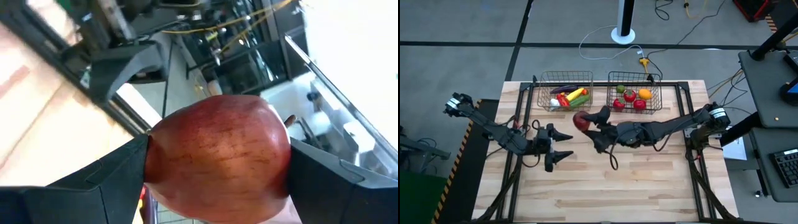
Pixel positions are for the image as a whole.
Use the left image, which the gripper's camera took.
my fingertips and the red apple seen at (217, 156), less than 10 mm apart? Nope
